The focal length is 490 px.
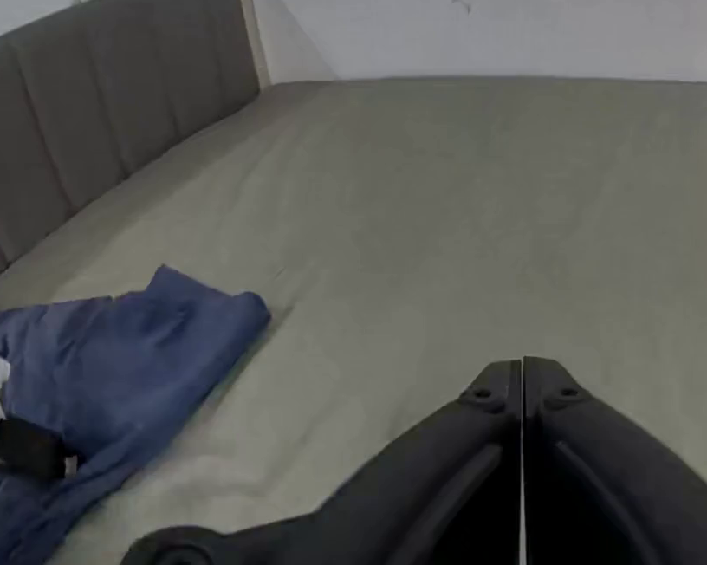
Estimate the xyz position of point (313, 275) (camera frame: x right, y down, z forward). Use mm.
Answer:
(-46, -7, 569)

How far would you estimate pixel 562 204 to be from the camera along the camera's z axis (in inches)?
21.66

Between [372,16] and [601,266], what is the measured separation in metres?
0.862

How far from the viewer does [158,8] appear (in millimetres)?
939

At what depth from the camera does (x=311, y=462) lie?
15.23 inches

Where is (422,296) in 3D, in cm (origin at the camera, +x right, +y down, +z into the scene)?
(6.8, 1.5, 49.7)

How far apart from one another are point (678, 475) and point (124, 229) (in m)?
0.844

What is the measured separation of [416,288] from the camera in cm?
50.8

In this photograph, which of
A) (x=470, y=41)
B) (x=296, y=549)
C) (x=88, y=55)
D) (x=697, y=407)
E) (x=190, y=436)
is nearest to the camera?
(x=296, y=549)

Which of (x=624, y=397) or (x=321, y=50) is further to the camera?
(x=321, y=50)

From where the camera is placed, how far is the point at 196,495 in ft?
1.268

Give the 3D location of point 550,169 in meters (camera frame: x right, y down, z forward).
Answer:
(0.266, -0.151, 0.619)

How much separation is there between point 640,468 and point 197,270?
24.45 inches

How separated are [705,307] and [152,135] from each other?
3.428ft

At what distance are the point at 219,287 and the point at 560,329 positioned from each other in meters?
0.388

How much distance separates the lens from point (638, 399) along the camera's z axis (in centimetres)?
33.4

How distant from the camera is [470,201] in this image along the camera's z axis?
604 mm

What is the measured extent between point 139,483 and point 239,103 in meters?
1.013

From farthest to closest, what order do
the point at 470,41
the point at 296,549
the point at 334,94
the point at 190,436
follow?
the point at 334,94 > the point at 470,41 > the point at 190,436 > the point at 296,549

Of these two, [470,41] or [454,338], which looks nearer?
[454,338]

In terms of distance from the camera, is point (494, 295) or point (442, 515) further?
point (494, 295)

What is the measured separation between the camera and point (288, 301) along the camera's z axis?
54.4 centimetres

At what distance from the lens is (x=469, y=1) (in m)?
0.897
